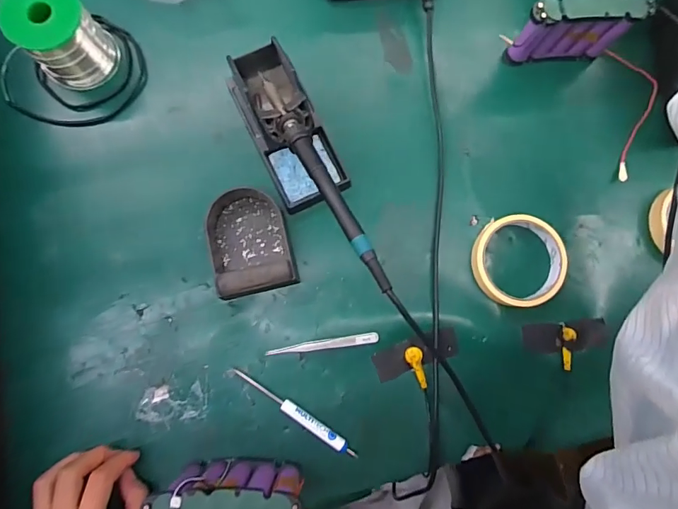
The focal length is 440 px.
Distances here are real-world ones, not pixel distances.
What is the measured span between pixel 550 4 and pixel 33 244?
0.536 meters

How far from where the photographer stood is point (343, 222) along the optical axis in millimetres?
342

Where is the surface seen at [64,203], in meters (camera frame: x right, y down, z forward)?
(-0.267, -0.050, 0.441)

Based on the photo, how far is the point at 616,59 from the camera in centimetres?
49.6

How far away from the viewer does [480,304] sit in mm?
441

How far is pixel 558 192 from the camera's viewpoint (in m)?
0.462

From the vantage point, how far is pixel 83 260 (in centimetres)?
44.2

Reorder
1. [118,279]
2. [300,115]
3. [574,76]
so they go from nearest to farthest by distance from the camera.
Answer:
1. [300,115]
2. [118,279]
3. [574,76]

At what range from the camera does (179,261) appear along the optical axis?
0.441 meters

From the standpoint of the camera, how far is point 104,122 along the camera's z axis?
1.515ft

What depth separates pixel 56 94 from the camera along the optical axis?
1.498 ft

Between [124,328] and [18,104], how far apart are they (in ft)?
0.824

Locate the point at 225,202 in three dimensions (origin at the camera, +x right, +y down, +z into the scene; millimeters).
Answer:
(-109, -51, 433)

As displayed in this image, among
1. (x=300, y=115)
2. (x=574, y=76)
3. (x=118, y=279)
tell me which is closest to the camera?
(x=300, y=115)

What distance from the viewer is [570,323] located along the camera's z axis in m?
0.431

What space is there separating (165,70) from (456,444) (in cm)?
47.7

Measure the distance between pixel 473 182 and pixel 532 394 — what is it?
0.718 ft

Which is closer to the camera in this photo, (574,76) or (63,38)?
(63,38)

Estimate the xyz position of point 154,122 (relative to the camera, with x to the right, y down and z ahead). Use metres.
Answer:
(-0.189, -0.136, 0.461)

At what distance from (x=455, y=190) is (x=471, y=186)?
0.017 metres

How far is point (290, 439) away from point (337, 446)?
0.047 m

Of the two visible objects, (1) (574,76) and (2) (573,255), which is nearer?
(2) (573,255)
